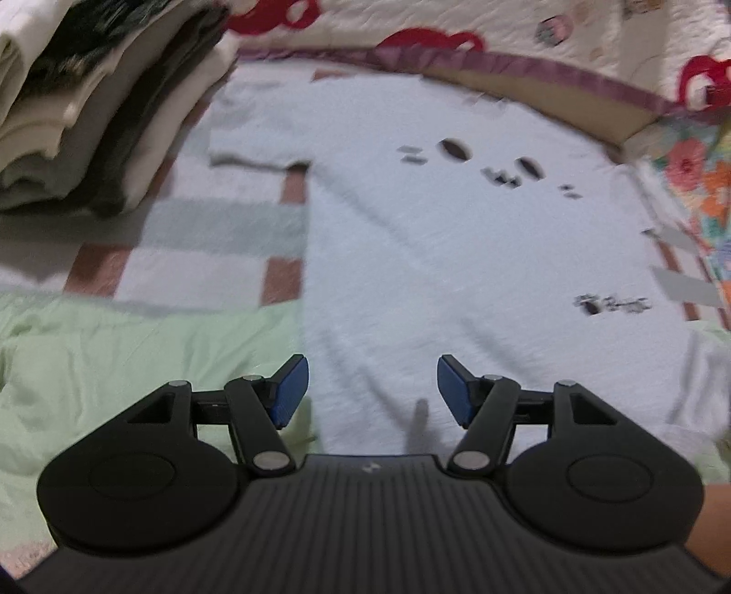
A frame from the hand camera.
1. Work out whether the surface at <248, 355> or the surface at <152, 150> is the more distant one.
The surface at <152, 150>.
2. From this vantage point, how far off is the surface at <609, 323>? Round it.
Approx. 11 in.
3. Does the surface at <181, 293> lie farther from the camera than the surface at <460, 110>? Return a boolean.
False
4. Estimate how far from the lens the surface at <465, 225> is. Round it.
Approx. 13 in.
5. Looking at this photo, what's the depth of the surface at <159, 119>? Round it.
Approx. 10 in.
